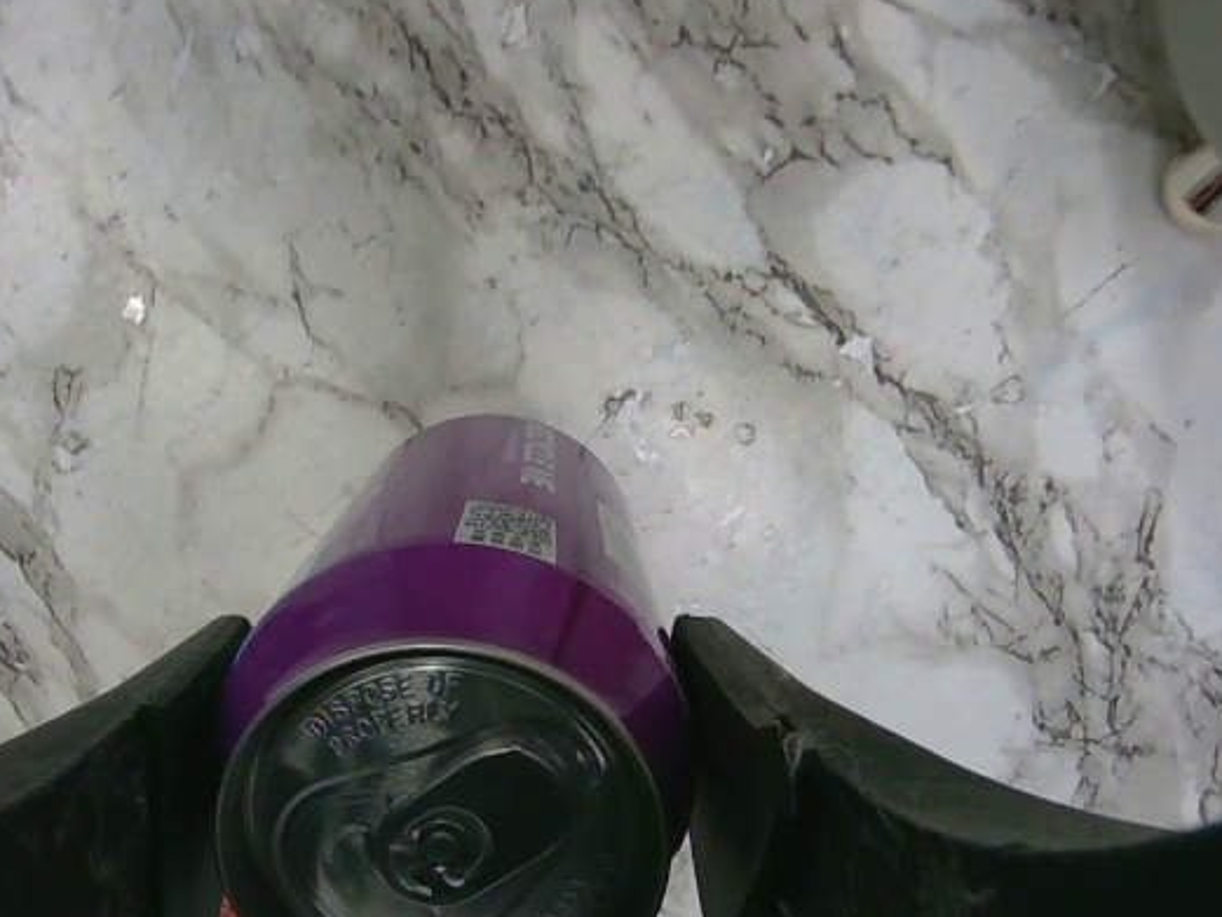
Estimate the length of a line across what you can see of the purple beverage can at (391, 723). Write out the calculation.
Actual span ≈ 5.7 cm
Edges: (223, 723), (688, 723)
Span in the image = 688 − 223 = 465 px
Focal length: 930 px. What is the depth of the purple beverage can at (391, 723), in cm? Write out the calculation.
Depth = focal length × actual span / span in the image = 930 × 5.7 / 465 = 11.4 cm
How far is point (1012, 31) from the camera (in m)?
0.23
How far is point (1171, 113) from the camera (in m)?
0.24
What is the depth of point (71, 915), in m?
0.08
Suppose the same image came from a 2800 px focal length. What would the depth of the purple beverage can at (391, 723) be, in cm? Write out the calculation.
Depth = focal length × actual span / span in the image = 2800 × 5.7 / 465 = 34.3 cm
